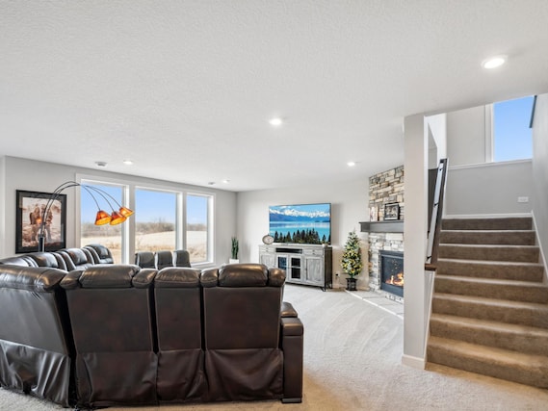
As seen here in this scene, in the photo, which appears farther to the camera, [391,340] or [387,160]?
[387,160]

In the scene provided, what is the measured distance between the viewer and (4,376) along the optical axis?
2.37 m

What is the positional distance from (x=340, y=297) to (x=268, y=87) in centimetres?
463

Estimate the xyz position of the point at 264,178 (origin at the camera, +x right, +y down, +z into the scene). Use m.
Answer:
(-0.22, -0.60, 6.48)

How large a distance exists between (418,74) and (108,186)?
5.74 m

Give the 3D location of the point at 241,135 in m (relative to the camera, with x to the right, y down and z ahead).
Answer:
(-0.39, -0.83, 3.46)

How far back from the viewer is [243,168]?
543 cm

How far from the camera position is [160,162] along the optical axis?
484 cm

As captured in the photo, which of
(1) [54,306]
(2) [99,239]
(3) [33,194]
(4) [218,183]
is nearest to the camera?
(1) [54,306]

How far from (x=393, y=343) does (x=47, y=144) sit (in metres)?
5.01

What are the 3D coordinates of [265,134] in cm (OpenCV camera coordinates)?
(-11, -84, 344)

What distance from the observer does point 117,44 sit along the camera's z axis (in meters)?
1.69

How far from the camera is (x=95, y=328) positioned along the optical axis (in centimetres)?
212

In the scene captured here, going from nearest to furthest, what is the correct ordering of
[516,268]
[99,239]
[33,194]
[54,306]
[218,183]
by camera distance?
[54,306] < [516,268] < [33,194] < [99,239] < [218,183]

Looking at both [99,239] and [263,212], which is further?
[263,212]

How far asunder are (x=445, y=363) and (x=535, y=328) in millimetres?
938

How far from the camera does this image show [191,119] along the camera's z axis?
9.66 ft

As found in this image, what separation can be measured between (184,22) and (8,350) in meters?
2.89

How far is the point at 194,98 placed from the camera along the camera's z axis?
2.46 metres

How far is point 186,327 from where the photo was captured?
219cm

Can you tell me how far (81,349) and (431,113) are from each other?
3626 mm

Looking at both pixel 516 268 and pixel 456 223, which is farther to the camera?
pixel 456 223

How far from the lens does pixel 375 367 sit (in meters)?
2.91
